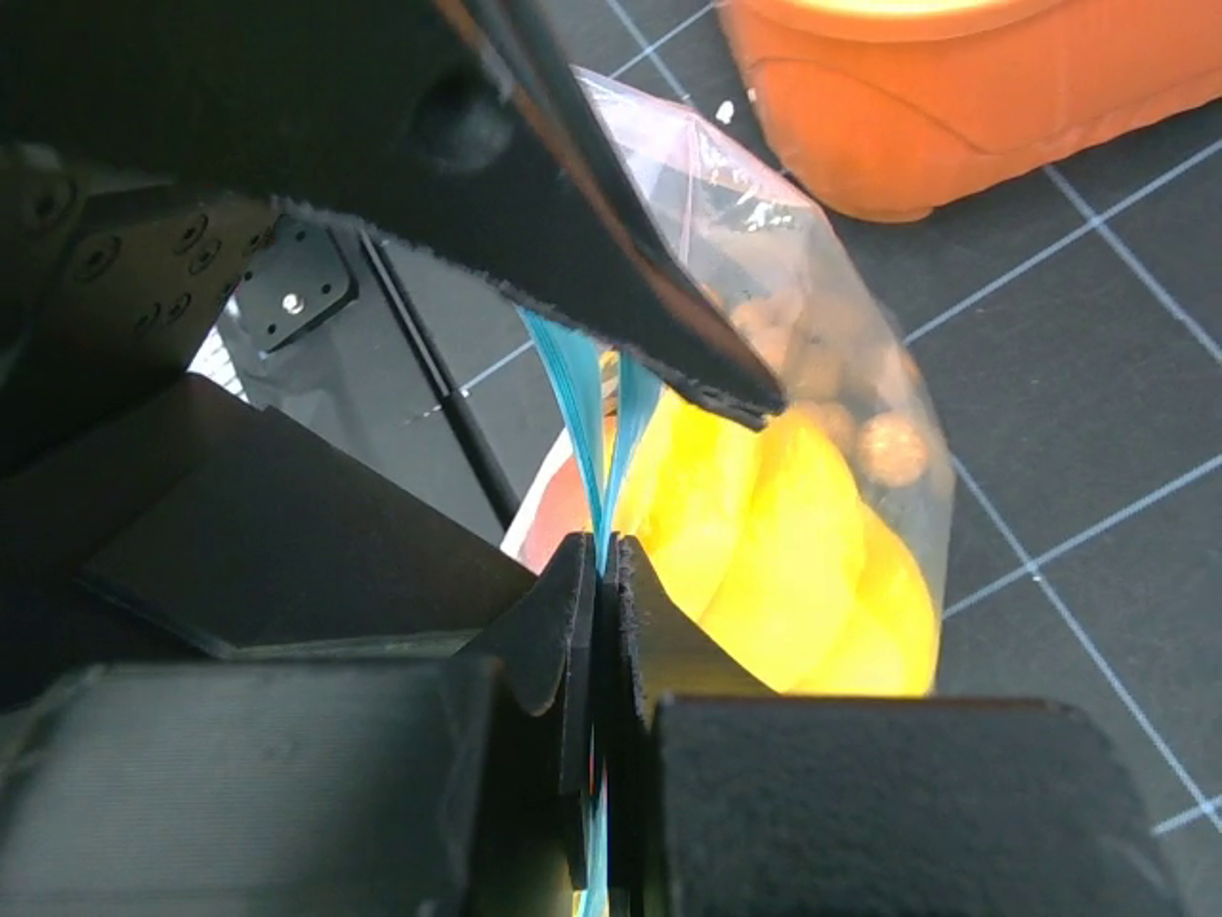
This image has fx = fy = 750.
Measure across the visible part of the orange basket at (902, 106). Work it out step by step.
Actual size ≈ 16.3 cm
Opposite edges: (758, 110), (1177, 110)
Size in pixels = 1177 - 758 = 419 px
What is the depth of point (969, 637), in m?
0.309
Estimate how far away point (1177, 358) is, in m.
0.304
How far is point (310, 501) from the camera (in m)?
0.121
